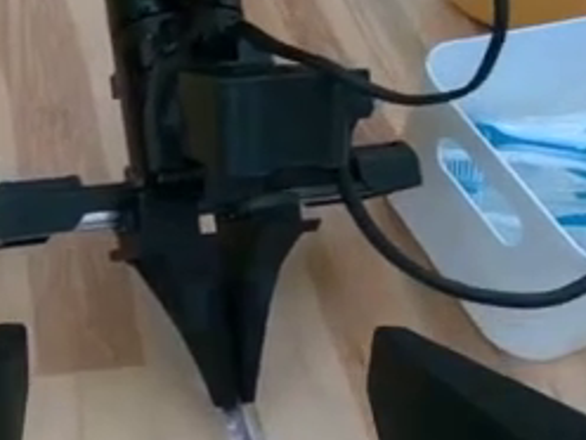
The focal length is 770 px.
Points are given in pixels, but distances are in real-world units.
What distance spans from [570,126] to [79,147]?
246 mm

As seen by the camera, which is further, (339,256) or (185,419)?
(339,256)

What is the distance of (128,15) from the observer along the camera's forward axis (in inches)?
11.88

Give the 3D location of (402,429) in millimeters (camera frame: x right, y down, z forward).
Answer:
(13, 26, 100)

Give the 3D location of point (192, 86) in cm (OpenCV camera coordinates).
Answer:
(-3.7, -4.9, 27.9)

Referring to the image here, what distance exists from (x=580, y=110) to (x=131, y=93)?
0.859ft

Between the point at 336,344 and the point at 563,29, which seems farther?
the point at 563,29

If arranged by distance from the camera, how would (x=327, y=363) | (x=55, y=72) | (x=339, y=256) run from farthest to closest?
(x=55, y=72) > (x=339, y=256) > (x=327, y=363)

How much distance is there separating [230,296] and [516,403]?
251mm

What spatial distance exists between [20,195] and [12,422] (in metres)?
0.198

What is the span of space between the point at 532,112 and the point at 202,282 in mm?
217

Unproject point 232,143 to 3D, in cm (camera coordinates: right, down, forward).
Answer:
(-2.1, -2.6, 26.3)

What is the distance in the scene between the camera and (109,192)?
0.992 ft

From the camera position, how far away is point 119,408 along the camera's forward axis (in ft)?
1.024

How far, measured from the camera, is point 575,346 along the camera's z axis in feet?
1.238

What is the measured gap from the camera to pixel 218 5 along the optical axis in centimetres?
29.2

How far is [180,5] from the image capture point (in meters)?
0.287

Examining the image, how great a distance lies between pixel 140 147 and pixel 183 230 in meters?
0.038

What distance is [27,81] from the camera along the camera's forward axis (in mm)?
417

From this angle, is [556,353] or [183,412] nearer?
[183,412]

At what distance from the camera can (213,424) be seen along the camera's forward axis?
320 mm

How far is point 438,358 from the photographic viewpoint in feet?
0.324

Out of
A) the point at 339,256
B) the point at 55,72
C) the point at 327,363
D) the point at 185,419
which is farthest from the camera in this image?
the point at 55,72
